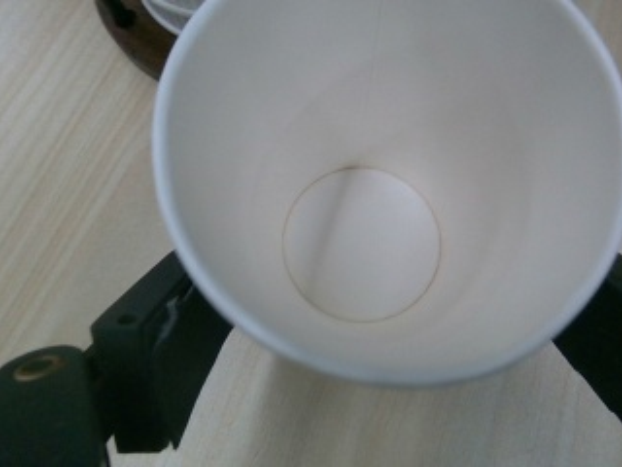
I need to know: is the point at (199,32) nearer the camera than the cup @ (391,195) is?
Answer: Yes
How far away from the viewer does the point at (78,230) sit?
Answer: Looks like 16.0 cm.
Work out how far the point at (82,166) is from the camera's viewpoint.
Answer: Maybe 16.6 cm.
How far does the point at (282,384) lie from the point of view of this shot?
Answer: About 14.5 cm from the camera.
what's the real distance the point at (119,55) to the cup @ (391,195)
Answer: Approximately 12.6 cm.
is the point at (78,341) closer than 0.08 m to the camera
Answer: No
